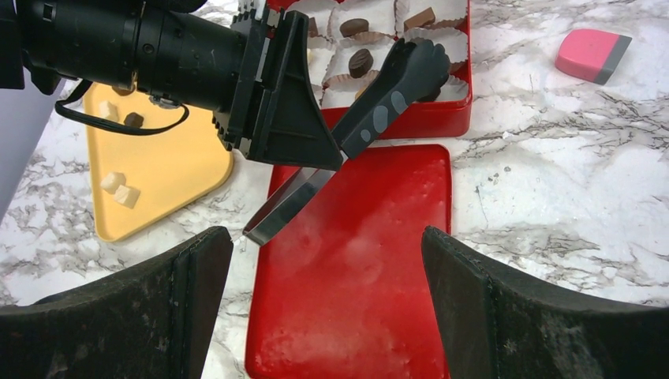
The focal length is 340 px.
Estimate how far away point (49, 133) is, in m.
0.582
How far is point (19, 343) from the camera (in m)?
0.052
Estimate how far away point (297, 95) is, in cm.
24.2
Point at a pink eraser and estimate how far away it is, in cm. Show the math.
Location: (591, 53)
Edge pixels: (584, 78), (600, 31)
Span in pixels = sqrt((600 - 584)^2 + (78 - 31)^2) = 50 px
Physical span ≈ 4.8 cm
Depth = focal length * physical span / span in pixels = 340 * 4.8 / 50 = 32.6 cm
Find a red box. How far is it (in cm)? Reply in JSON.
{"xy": [433, 120], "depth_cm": 33.5}
